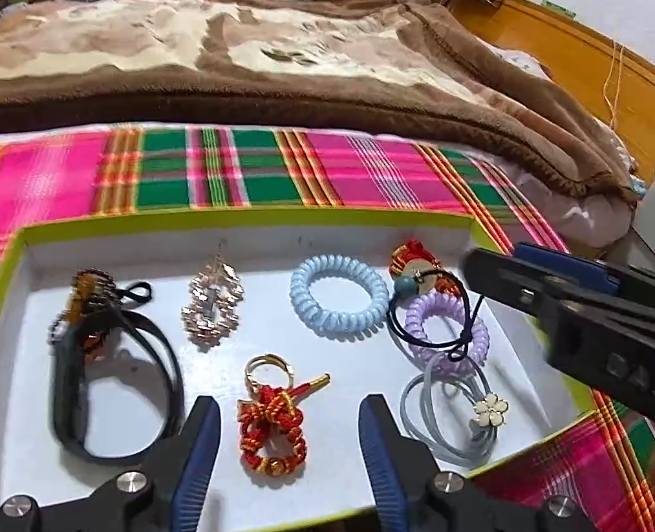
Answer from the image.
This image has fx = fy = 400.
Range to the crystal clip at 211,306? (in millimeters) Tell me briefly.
That's 185 mm.
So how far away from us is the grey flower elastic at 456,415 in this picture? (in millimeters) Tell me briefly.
178 mm or so.
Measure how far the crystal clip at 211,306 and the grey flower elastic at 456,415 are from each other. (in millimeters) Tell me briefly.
Around 131 mm, point to point.
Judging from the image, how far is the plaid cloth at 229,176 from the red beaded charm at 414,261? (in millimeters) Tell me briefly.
Around 143 mm.
